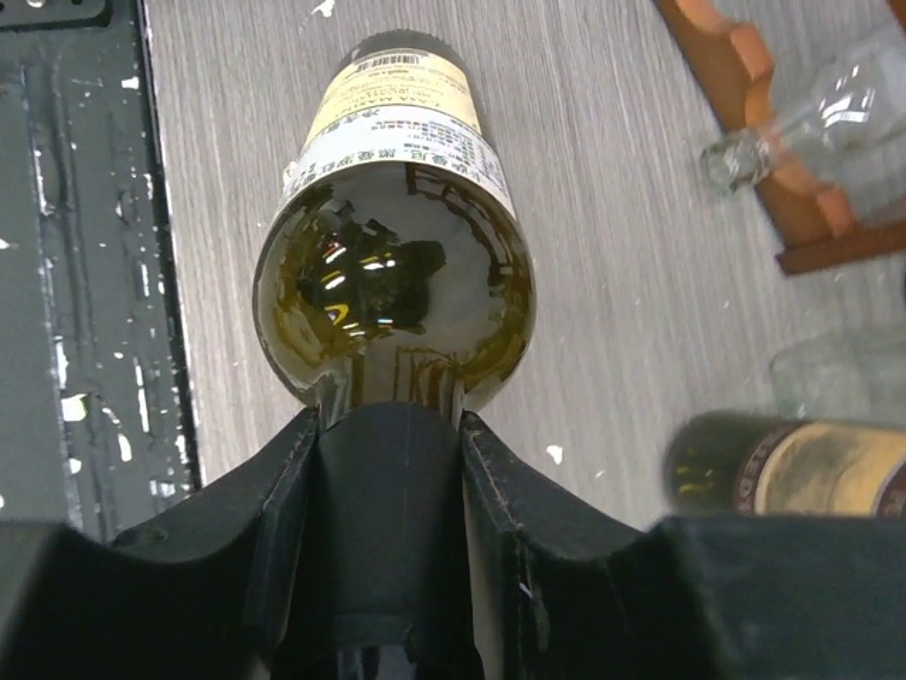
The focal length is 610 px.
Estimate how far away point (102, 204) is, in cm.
32.6
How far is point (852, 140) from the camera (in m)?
0.31
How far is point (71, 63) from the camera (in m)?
0.33
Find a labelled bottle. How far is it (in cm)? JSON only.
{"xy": [395, 289], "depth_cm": 13.5}
